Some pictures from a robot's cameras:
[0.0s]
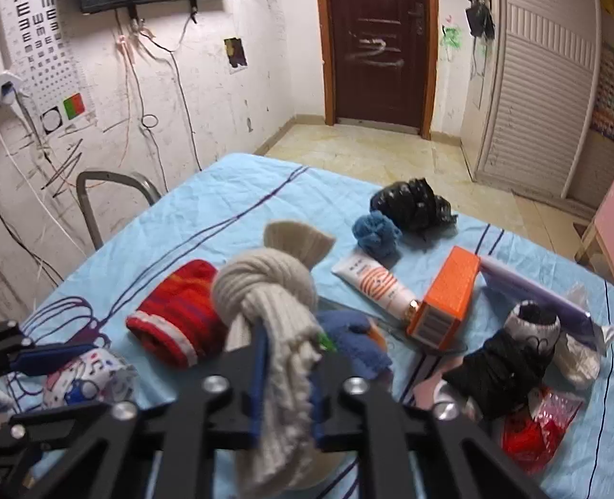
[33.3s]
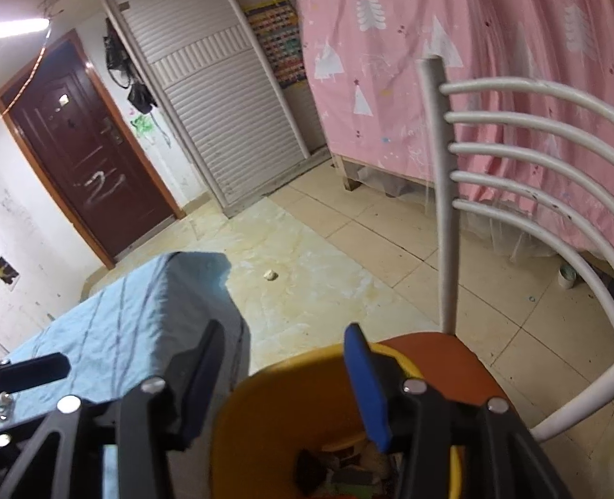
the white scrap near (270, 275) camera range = 144.5 centimeters
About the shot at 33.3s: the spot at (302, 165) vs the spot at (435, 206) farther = the spot at (302, 165)
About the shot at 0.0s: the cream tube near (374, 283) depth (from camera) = 19.5 centimeters
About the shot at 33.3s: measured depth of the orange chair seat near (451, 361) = 41.2 centimeters
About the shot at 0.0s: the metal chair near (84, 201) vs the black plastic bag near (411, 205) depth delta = 26.8 centimeters
